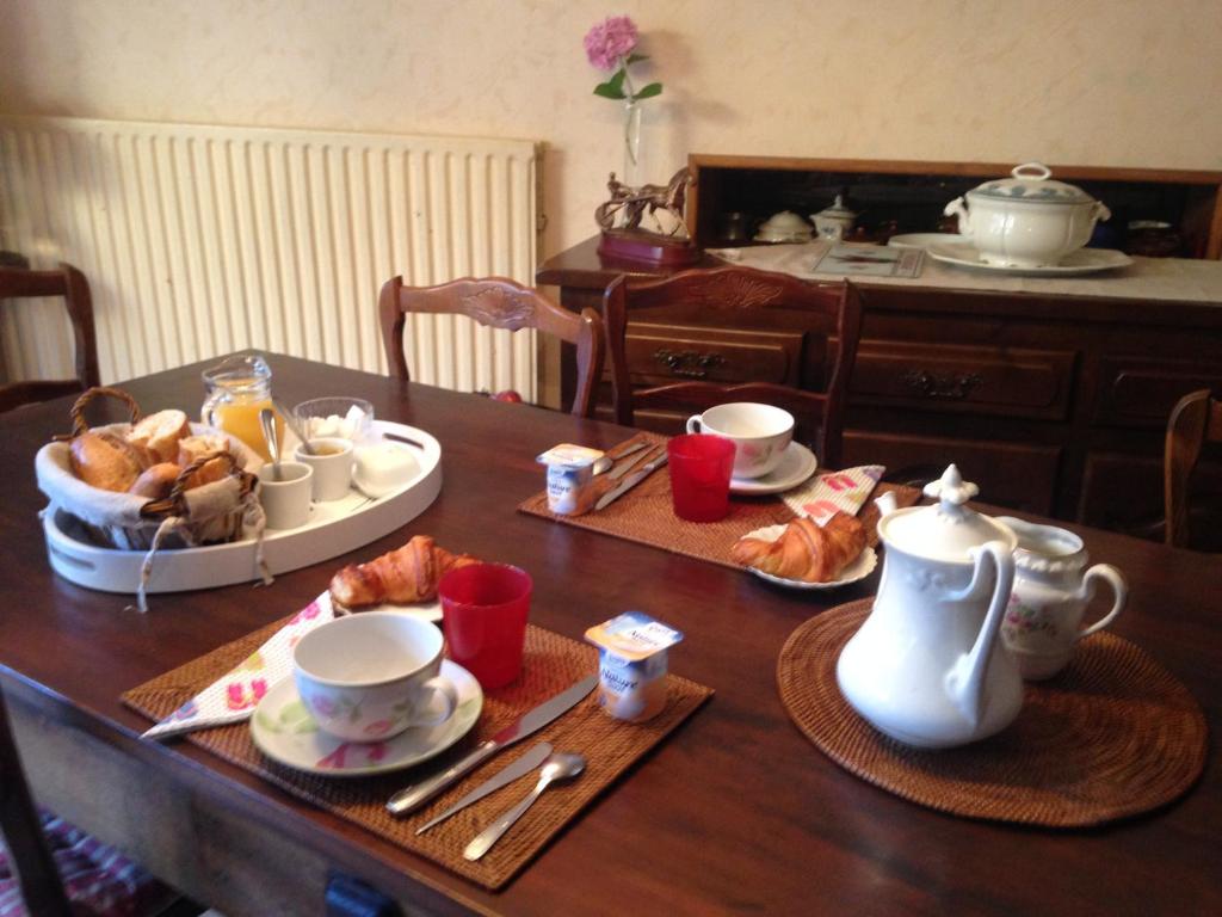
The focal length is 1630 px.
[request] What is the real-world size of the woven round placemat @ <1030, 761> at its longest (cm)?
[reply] 33.3 centimeters.
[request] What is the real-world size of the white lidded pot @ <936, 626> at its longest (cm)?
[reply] 21.6 centimeters.
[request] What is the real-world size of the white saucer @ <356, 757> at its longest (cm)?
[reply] 17.4 centimeters.
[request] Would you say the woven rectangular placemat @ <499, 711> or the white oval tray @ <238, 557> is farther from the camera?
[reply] The white oval tray.
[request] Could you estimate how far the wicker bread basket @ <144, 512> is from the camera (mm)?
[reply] 1483 millimeters.
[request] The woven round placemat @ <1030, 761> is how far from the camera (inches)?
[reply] 49.9 inches.
